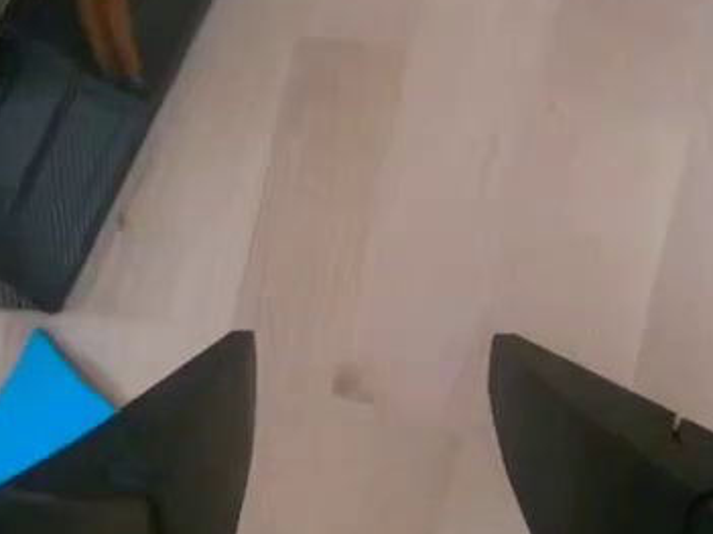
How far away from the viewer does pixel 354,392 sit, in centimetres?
23.3 centimetres
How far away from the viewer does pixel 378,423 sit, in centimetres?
22.9 centimetres
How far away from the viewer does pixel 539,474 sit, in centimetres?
9.0 centimetres
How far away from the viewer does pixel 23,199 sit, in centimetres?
28.9 centimetres
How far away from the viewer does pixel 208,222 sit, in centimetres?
26.0 centimetres
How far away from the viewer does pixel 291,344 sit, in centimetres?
24.3 centimetres
